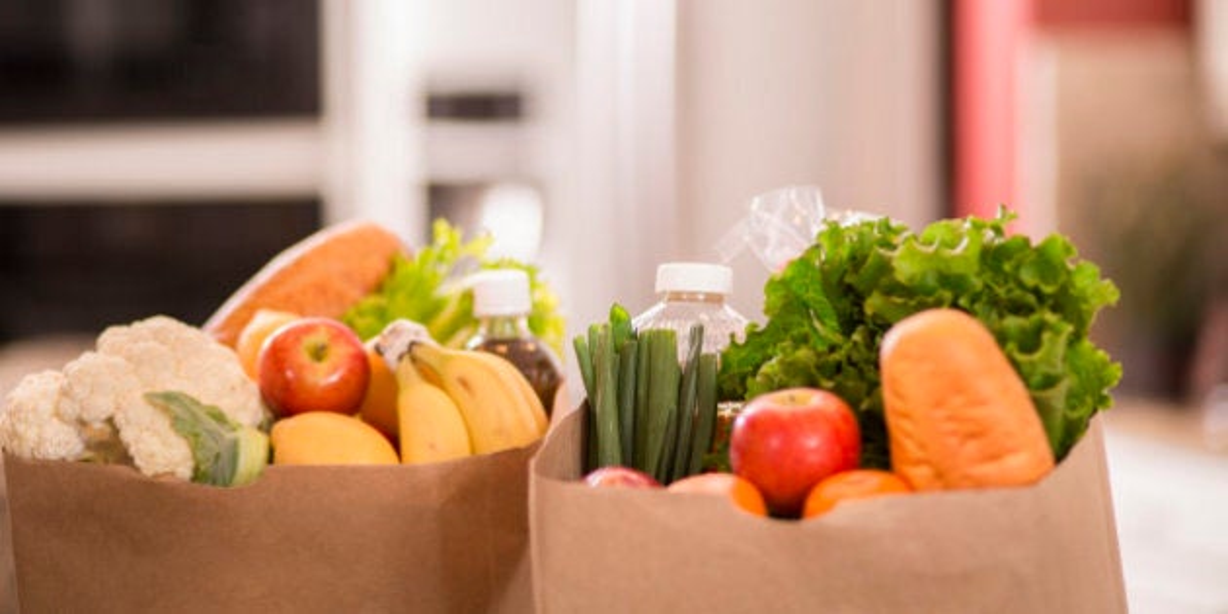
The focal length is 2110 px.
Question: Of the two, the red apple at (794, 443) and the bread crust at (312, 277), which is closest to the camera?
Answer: red apple

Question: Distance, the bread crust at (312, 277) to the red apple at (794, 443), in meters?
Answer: 0.63

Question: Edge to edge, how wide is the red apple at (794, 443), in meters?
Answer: 0.08

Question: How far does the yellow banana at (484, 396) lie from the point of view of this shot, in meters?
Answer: 1.41

